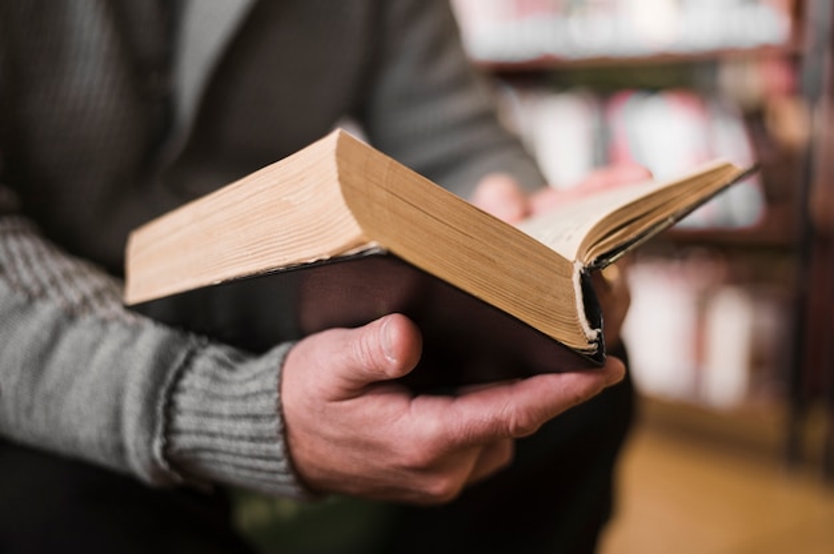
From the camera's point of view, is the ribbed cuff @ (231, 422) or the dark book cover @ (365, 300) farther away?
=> ribbed cuff
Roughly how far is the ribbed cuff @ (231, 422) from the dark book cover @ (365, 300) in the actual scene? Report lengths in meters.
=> 0.123
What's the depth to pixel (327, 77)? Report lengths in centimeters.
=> 92.1
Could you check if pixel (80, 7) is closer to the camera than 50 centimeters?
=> Nope.
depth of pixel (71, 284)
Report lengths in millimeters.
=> 687
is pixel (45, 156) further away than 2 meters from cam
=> Nope.
